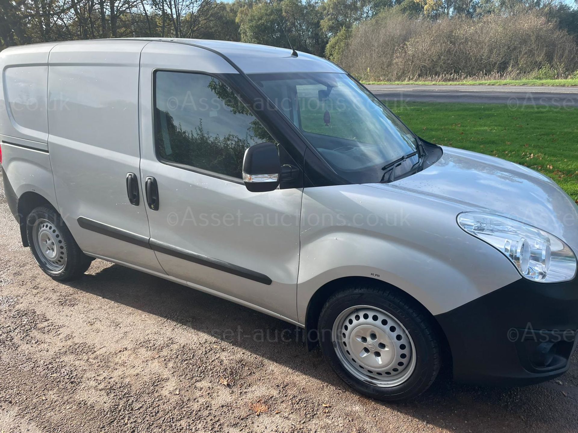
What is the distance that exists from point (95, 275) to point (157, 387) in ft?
6.57

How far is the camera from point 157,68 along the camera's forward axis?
3174 mm

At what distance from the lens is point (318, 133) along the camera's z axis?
298cm

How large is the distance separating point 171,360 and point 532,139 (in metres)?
8.37

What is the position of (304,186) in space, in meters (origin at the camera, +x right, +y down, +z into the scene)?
(0.09, -0.18, 2.69)

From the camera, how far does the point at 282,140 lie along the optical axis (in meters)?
2.73

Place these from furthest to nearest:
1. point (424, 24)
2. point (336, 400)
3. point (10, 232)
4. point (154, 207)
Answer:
point (424, 24)
point (10, 232)
point (154, 207)
point (336, 400)

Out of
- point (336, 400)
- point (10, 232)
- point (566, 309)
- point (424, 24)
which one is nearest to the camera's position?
point (566, 309)

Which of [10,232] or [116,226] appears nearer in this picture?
[116,226]

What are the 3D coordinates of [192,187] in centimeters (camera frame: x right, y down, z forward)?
(-64, -20, 304)

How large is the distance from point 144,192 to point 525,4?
3325cm

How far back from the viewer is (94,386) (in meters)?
2.88

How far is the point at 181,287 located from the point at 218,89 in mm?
2011

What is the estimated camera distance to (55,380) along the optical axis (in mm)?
2943

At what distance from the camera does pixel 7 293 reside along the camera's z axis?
4074 millimetres

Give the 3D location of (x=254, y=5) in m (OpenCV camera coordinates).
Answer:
(-3.08, -19.06, 41.16)

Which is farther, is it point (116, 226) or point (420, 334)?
point (116, 226)

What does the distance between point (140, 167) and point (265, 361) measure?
5.30ft

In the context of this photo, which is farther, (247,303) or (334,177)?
(247,303)

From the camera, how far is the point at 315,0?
47062 millimetres

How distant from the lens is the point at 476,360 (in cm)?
239

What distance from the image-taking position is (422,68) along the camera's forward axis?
25922 mm

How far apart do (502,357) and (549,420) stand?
1.97 ft
